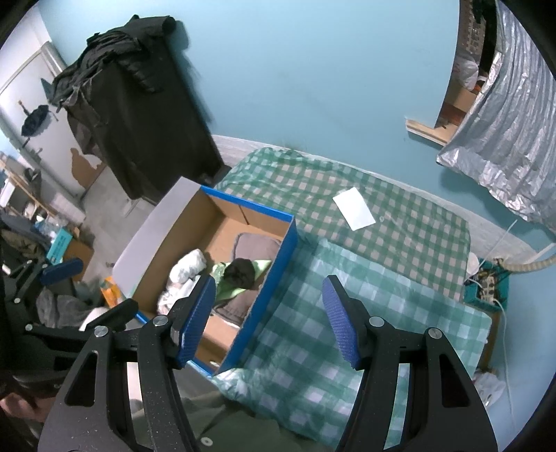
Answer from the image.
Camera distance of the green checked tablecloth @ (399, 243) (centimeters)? I'd say 73.8cm.
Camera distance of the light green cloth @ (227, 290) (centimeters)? I'd say 37.4cm.
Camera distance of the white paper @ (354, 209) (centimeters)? I'd say 82.9cm.
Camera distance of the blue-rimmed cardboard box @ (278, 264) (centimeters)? I'd say 36.2cm.
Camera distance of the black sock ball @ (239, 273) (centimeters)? I'd say 36.1cm.
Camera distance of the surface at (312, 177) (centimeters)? I'd say 95.8cm.
